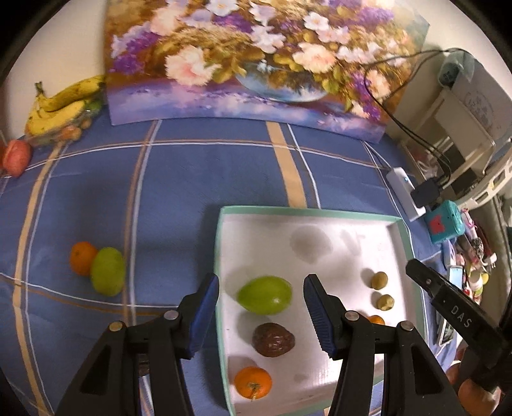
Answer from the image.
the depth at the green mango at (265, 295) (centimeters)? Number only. 17
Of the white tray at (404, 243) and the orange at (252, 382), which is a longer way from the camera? white tray
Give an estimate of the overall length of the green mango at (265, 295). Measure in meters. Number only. 0.05
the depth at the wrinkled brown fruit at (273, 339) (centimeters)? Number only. 15
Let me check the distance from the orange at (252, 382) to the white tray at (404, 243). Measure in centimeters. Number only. 29
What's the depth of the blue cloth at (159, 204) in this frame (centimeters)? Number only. 21
